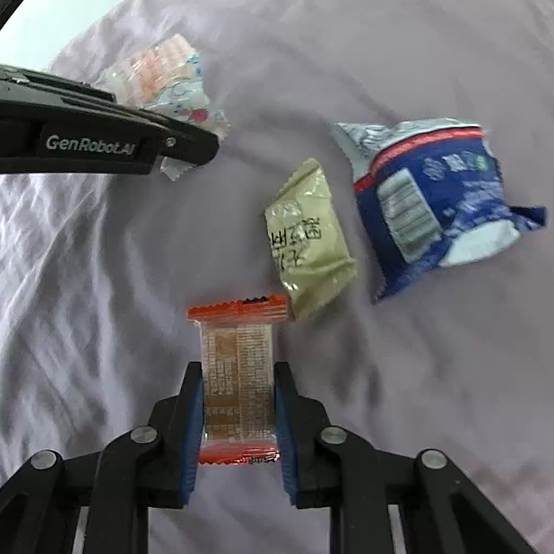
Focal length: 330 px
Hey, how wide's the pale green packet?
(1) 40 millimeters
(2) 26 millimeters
(2)
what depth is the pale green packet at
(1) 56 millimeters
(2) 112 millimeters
(2)
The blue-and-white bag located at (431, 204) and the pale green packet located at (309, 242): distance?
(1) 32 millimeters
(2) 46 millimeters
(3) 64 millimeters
(2)
